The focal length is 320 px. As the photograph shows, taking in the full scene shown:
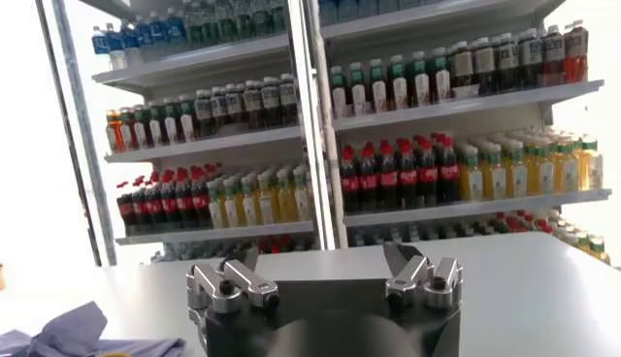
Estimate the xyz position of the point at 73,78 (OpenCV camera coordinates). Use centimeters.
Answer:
(-149.8, -63.4, 196.0)

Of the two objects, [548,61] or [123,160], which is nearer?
[548,61]

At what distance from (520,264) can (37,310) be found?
862 millimetres

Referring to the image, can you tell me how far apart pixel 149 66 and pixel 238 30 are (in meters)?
0.385

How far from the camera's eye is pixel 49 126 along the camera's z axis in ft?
6.701

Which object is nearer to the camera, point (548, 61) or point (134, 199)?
point (548, 61)

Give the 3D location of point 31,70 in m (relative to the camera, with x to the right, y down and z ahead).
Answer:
(-1.779, -0.690, 1.988)

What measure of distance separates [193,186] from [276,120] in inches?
16.85

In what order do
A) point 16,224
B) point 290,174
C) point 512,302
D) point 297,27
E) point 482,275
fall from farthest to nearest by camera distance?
point 16,224 → point 290,174 → point 297,27 → point 482,275 → point 512,302

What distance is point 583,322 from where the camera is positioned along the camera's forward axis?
1.183 ft

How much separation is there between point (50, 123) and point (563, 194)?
274.1 cm

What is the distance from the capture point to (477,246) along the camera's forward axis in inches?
23.62

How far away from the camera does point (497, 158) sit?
1.065 metres

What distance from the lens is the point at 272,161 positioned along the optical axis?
1.560 m

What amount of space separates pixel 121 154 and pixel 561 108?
6.033 feet

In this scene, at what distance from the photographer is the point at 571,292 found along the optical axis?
418 mm

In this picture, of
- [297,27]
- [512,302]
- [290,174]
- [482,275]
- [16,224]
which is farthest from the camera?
[16,224]

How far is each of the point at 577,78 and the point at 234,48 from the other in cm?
119.9

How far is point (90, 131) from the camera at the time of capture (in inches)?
80.07

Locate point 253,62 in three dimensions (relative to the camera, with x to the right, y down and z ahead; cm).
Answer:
(-26.0, -50.7, 136.9)

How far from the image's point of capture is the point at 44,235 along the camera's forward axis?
217.1cm

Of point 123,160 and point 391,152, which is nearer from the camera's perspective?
point 391,152

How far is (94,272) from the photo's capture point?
0.756m
